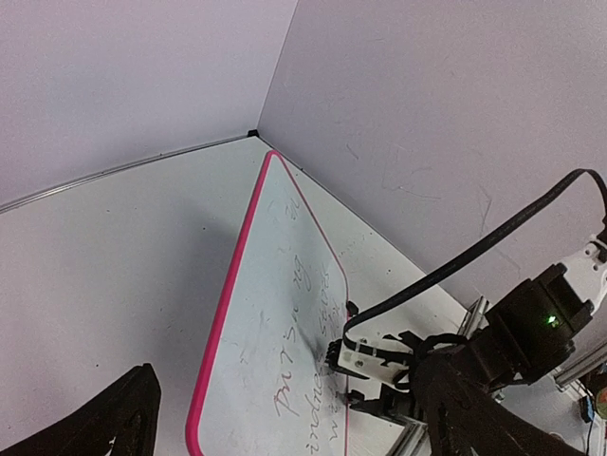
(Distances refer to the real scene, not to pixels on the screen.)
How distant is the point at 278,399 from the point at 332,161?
2.063 ft

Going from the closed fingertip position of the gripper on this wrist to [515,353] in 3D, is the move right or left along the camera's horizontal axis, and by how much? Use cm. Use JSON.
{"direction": "right", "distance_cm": 19.3}

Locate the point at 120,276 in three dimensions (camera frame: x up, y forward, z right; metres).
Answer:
(-0.084, 0.442, -0.267)

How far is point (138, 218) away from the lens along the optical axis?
0.535 metres

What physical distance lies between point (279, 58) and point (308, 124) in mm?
205

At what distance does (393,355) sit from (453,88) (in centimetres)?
50.6

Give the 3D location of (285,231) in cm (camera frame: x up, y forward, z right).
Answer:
(-1.0, 35.5, -1.1)

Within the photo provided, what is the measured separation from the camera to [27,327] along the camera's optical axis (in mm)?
324

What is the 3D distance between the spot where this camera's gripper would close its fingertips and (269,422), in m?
0.163

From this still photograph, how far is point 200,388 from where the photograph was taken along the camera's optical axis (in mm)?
171

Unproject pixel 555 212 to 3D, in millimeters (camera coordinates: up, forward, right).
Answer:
(19, 475, 492)

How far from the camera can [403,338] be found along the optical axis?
332mm

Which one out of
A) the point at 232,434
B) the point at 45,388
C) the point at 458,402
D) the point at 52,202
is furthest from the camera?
the point at 52,202

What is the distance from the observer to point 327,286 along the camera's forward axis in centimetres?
43.9

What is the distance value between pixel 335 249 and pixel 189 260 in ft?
0.937

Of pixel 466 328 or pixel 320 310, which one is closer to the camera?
pixel 320 310

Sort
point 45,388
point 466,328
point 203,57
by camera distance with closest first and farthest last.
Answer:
point 45,388, point 466,328, point 203,57

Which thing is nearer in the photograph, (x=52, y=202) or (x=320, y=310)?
(x=320, y=310)

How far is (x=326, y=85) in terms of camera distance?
72.6 centimetres

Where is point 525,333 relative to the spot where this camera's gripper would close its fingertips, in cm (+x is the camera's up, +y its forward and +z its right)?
(-4.5, 12.6, 20.0)

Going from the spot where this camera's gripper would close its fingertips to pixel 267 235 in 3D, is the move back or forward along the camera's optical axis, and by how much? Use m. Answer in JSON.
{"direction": "forward", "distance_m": 0.221}

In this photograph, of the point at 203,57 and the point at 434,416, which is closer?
the point at 434,416

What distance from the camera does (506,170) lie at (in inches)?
20.54

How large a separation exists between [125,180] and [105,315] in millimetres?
308

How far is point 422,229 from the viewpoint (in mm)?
678

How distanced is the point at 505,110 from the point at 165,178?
0.688 meters

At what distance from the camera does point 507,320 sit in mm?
236
